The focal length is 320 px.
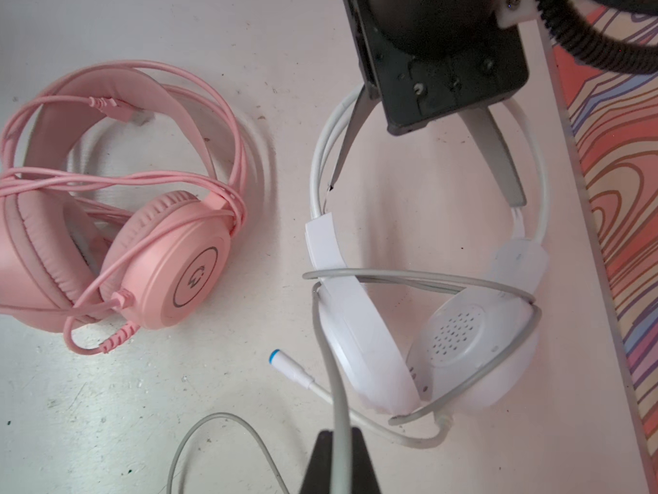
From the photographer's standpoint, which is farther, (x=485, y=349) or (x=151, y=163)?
(x=151, y=163)

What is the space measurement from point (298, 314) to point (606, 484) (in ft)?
1.319

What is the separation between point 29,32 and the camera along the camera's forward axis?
332 millimetres

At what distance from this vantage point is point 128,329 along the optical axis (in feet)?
0.785

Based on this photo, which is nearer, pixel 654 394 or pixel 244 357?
pixel 244 357

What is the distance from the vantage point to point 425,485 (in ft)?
1.026

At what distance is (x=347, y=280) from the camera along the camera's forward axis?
0.198m

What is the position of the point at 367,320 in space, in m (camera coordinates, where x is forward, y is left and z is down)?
(0.187, -0.022, 0.040)

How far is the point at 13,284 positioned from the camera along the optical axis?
0.665 feet

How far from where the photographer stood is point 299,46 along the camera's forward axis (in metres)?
0.388

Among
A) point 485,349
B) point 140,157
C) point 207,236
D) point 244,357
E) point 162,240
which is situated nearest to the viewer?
point 485,349

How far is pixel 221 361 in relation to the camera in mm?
302

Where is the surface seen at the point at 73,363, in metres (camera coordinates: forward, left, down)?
(0.280, 0.217, 0.094)

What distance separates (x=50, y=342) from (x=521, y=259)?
1.255ft

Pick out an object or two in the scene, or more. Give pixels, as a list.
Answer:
- pink headphones (106, 253)
- white headphones (427, 324)

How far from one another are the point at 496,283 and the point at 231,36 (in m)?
0.364

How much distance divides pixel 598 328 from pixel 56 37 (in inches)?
26.57

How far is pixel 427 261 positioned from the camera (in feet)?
1.193
